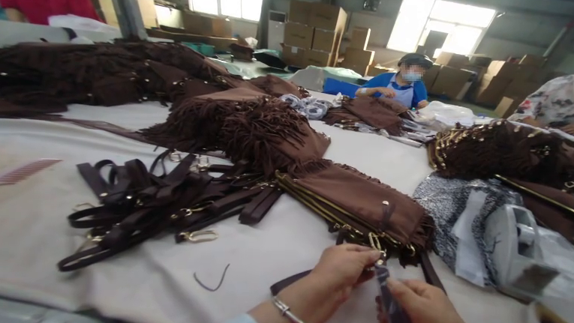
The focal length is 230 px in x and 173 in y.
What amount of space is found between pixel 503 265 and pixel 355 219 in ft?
0.982

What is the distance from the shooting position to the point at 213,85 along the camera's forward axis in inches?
46.86

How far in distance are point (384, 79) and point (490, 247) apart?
161.2cm

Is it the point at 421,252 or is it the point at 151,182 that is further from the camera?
the point at 151,182

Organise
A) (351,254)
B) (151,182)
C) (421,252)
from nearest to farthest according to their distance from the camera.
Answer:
(351,254), (421,252), (151,182)

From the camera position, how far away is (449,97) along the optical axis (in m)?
5.879

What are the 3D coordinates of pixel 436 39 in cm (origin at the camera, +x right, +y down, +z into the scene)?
(366.2, -408.5, 477.6)

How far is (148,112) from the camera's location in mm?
1027

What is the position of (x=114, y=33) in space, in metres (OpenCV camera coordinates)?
(-1.023, -1.062, 1.706)

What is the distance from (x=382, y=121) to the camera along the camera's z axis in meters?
1.030

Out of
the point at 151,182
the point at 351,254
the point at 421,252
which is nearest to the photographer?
the point at 351,254

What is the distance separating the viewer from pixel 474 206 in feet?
1.628

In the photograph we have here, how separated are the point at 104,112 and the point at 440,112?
1.537m

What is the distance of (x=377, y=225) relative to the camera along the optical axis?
423mm

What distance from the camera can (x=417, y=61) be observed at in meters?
1.321

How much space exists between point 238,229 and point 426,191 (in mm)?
495

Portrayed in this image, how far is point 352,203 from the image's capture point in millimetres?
484

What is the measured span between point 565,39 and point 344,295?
9240 mm

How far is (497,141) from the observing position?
23.62 inches

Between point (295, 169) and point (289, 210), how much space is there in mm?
136

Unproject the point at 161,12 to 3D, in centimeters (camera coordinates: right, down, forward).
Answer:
(-353.3, -584.1, 763.2)

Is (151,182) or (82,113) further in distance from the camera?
(82,113)
